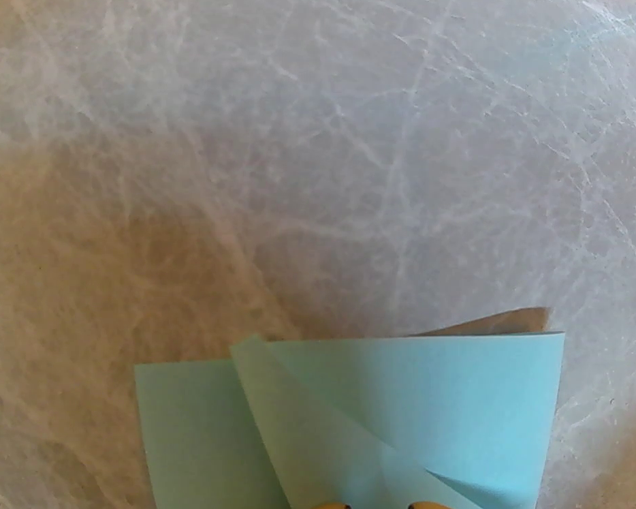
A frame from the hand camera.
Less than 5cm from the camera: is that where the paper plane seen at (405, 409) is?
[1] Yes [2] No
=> [2] No
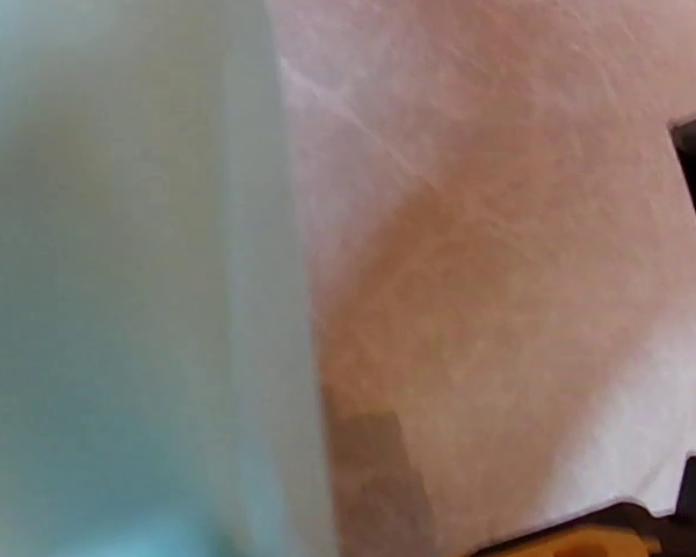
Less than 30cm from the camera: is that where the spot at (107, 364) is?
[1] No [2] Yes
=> [2] Yes
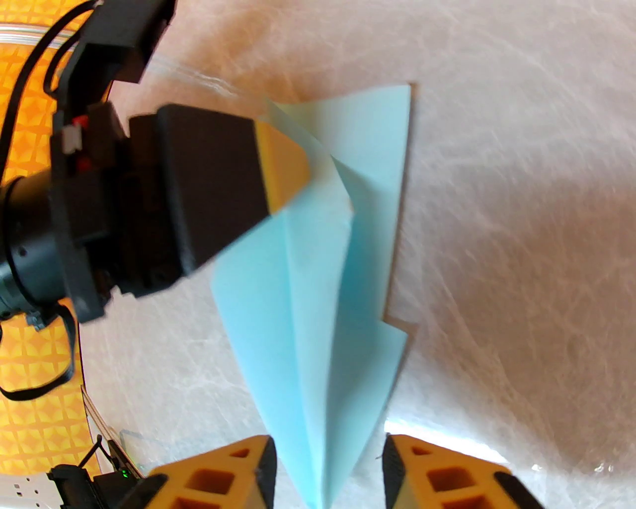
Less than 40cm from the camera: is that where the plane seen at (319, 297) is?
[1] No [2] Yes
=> [2] Yes
